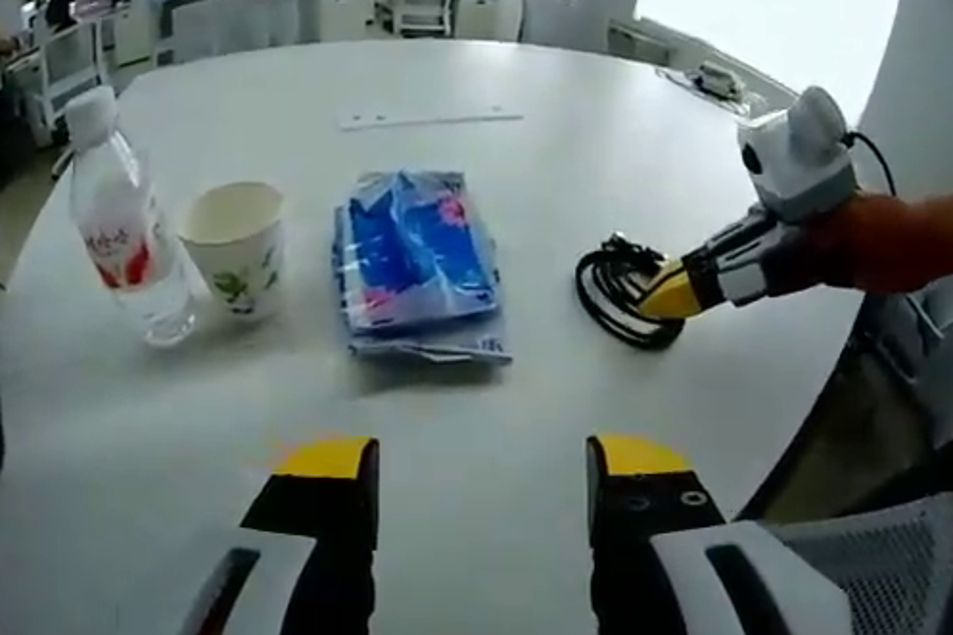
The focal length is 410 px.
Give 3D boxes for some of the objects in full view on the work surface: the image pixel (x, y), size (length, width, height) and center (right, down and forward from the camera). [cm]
1. blue tissue pack: [415, 269], [19.4, 11.8, 4.8], [-4.7, -5.1, 29.6] cm

